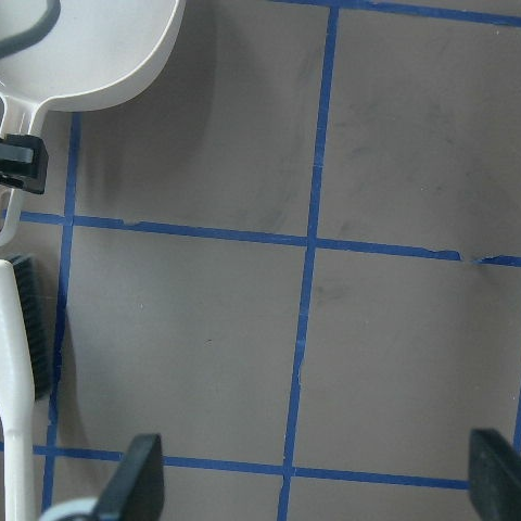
The straight-line distance between the gripper tips and the dustpan handle seen at [24, 118] is 406 millimetres.
